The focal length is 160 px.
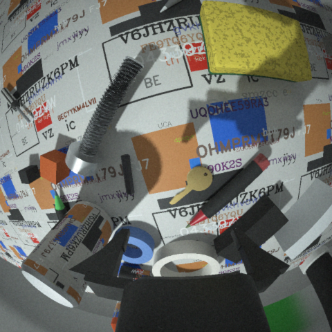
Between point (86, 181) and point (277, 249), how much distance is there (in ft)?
1.059

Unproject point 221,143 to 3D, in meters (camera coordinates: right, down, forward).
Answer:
(0.055, -0.022, 0.149)

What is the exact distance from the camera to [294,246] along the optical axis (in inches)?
5.17

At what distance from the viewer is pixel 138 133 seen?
5.97 inches

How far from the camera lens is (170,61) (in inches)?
4.94

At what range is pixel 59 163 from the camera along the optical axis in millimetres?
144

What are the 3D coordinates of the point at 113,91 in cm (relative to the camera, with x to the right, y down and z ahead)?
(-4.3, -6.1, 11.4)

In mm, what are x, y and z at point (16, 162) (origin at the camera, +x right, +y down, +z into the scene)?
(-250, -6, 176)

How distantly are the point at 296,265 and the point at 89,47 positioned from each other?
0.544 meters

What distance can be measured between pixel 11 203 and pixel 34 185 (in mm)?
133

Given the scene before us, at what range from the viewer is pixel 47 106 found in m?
0.145

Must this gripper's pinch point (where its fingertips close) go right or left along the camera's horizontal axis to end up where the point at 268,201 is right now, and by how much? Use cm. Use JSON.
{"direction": "right", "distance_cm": 10.7}

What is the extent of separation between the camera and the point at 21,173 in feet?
0.500

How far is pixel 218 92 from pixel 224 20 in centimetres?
7.0

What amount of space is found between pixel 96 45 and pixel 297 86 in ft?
0.747

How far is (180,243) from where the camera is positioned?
19.1 centimetres

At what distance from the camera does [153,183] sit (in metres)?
0.169

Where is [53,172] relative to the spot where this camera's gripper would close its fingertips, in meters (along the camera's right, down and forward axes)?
(-0.136, -0.040, 0.041)

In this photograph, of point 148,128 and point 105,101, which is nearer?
point 105,101

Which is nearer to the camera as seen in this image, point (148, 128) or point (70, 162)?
point (70, 162)

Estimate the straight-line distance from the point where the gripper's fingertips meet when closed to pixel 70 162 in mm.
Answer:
114

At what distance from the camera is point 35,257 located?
0.279ft

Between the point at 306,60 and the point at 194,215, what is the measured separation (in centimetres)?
21.6
